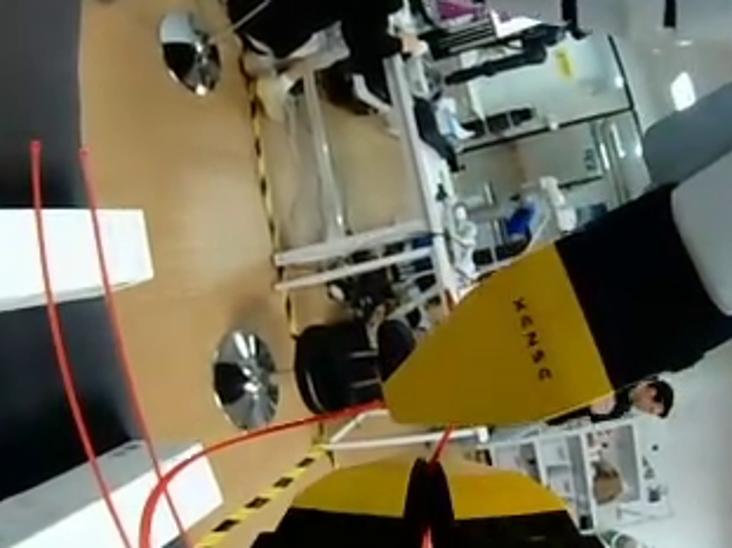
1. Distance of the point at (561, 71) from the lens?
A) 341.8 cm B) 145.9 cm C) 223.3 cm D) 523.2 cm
D)
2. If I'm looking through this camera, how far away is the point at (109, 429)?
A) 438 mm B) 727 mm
A)
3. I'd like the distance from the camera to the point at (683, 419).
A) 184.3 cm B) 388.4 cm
B)
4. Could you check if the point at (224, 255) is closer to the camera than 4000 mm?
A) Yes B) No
A)
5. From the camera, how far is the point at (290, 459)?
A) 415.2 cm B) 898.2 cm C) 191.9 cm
C)
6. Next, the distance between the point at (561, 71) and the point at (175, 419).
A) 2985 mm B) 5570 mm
B)
